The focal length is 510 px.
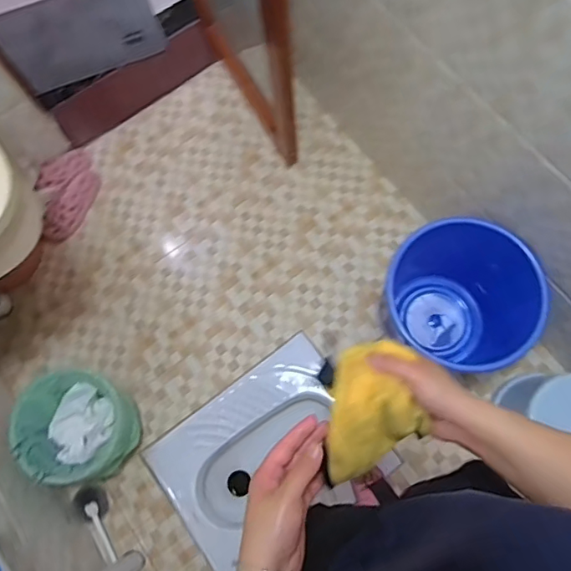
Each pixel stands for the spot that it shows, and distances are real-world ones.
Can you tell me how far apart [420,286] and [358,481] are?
21.62 inches

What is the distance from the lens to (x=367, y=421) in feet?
1.710

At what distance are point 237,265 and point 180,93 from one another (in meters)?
0.644

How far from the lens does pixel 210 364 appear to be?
145.2cm

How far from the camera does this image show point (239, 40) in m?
1.538

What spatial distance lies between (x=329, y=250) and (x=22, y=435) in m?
0.920

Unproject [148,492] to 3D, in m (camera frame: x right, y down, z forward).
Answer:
(-0.356, 0.538, 1.342)

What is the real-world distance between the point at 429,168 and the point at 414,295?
35.0 centimetres

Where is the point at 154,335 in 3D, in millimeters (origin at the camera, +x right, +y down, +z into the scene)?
(-375, 143, 1467)

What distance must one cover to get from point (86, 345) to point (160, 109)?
0.802 meters

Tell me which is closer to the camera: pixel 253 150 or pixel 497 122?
pixel 497 122

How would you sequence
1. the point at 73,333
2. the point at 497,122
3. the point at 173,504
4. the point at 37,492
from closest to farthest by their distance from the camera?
the point at 497,122
the point at 37,492
the point at 173,504
the point at 73,333

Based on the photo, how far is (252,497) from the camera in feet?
1.466

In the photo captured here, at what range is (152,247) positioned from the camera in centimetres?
156.7

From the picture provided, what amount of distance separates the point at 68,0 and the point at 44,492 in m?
1.564

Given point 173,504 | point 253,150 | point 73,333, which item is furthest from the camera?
point 253,150

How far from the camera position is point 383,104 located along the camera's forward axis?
1301mm

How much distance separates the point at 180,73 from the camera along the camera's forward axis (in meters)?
1.811

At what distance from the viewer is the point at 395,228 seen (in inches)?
58.69

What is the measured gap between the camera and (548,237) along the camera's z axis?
1062 millimetres

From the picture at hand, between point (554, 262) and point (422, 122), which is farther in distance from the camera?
point (422, 122)

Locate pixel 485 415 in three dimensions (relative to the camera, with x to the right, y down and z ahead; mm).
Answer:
(196, 128, 496)
